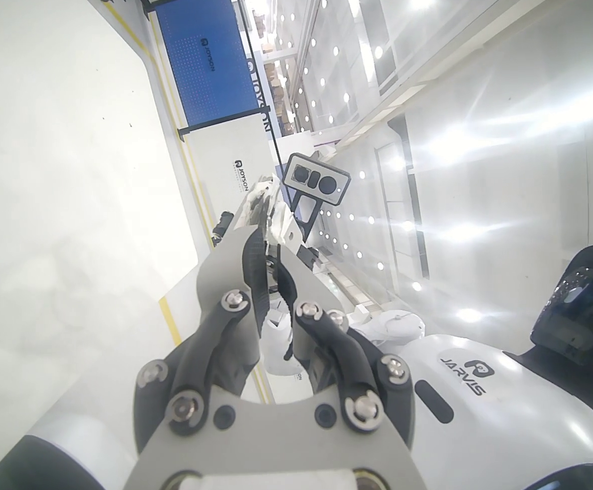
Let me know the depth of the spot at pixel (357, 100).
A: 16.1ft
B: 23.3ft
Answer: A
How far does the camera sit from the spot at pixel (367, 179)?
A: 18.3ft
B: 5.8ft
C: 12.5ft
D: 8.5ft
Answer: A
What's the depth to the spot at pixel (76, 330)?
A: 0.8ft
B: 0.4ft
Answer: A
